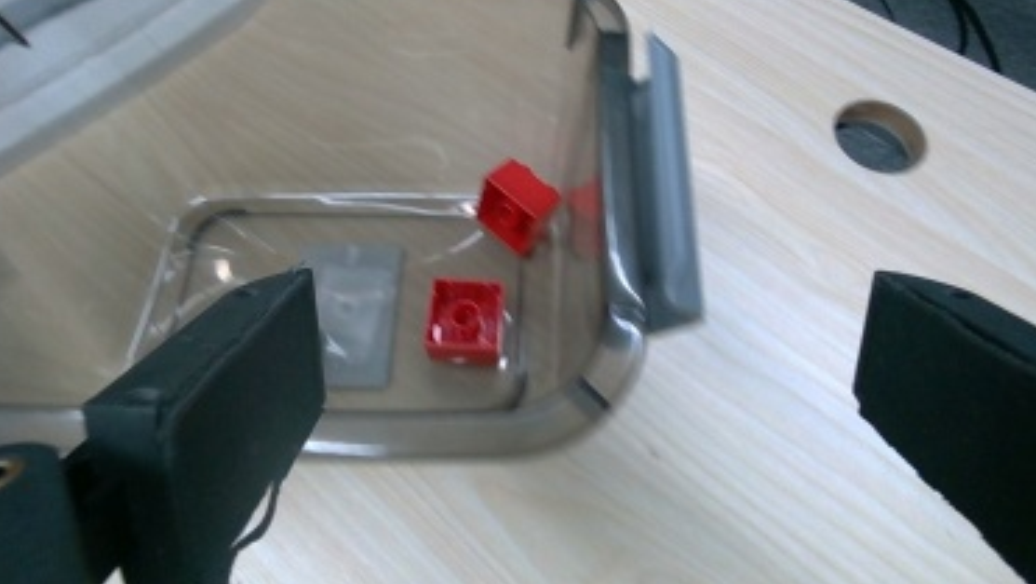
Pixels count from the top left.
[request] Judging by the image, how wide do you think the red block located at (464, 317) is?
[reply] Approx. 3.2 cm.
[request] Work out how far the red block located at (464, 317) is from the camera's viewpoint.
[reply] Approx. 27.0 cm.
